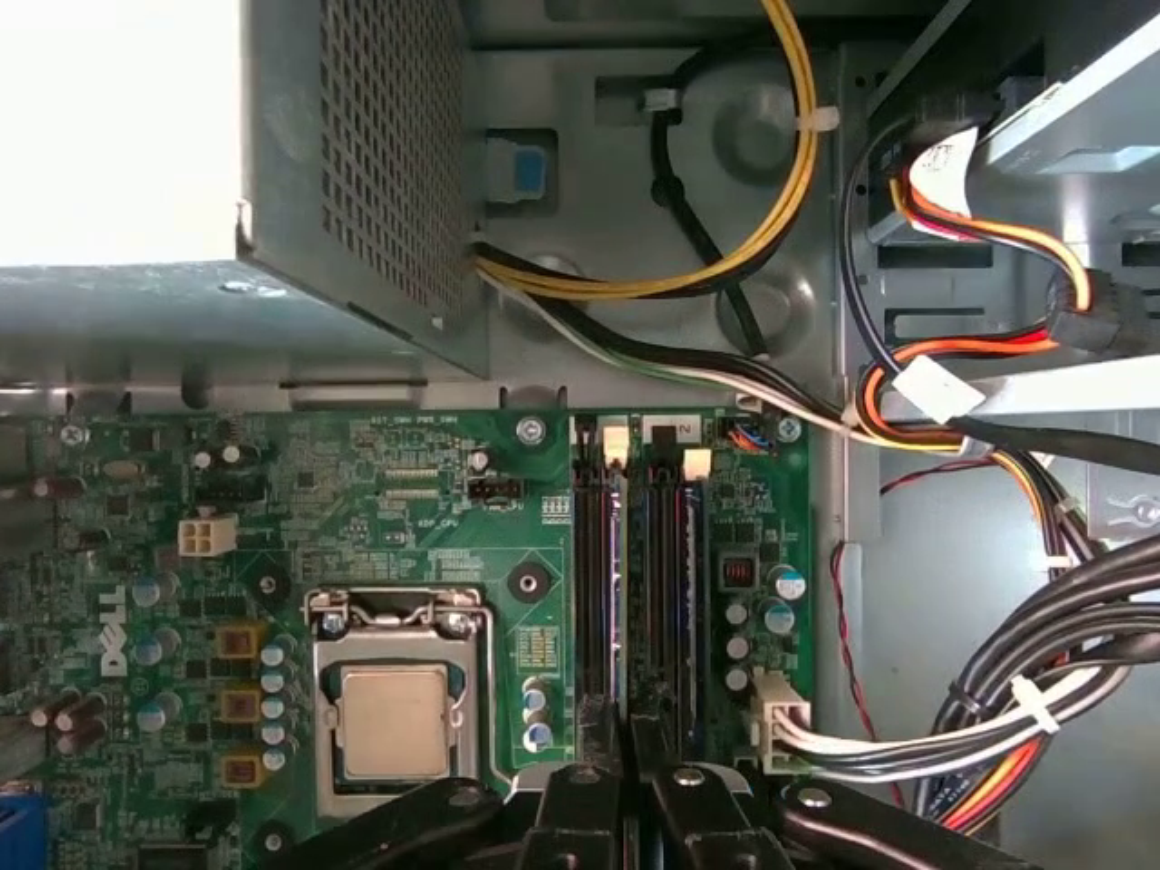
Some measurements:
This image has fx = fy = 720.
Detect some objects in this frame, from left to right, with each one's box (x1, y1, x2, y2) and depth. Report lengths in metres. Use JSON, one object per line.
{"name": "green motherboard", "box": [0, 410, 814, 870], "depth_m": 0.200}
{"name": "white power connector", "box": [178, 515, 237, 558], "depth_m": 0.195}
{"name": "black cable bundle", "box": [649, 31, 781, 355], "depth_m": 0.210}
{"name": "white power connector", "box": [750, 671, 810, 774], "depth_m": 0.185}
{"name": "yellow cable", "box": [890, 178, 1093, 312], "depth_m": 0.131}
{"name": "black cable bundle", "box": [915, 536, 1160, 817], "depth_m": 0.145}
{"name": "black power connector", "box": [1046, 270, 1160, 357], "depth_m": 0.125}

